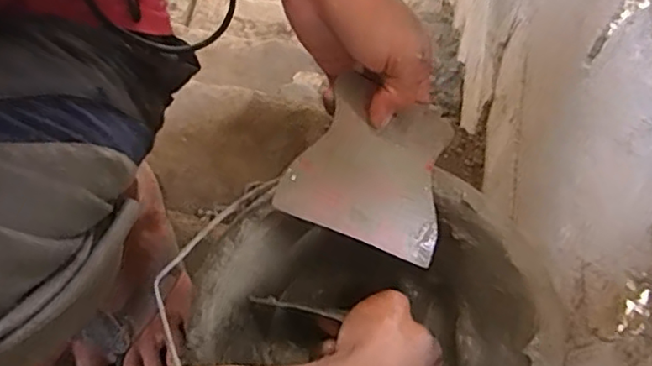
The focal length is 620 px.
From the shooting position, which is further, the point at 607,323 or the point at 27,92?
the point at 607,323

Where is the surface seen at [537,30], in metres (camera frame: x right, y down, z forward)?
(0.250, -0.180, 0.727)

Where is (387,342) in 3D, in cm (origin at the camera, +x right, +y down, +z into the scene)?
(3.9, 10.2, 39.2)

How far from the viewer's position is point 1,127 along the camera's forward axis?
0.263m

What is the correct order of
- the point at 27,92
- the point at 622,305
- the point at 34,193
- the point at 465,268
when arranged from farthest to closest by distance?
1. the point at 465,268
2. the point at 622,305
3. the point at 27,92
4. the point at 34,193

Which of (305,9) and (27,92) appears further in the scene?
(305,9)

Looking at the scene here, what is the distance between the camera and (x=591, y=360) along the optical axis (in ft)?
1.256

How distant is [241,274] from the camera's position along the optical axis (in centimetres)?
46.2

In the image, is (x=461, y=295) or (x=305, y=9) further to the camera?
(x=461, y=295)

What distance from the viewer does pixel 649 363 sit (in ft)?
1.011

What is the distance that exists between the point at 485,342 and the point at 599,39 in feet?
0.858

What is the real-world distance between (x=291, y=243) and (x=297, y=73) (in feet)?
2.497

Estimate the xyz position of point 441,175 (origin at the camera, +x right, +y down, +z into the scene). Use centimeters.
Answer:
(8.5, -0.5, 45.5)

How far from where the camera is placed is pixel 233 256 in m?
0.448

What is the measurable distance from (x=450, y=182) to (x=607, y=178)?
11.3 cm

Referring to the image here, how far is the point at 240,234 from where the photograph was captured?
1.477 ft

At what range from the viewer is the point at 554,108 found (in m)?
0.642

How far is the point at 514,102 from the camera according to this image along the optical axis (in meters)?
0.752

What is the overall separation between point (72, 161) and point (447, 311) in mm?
368

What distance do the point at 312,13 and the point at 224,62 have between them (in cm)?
88.3

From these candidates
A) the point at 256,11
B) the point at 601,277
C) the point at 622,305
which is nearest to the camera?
the point at 622,305

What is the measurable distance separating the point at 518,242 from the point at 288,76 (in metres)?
0.860

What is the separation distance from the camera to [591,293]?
433mm
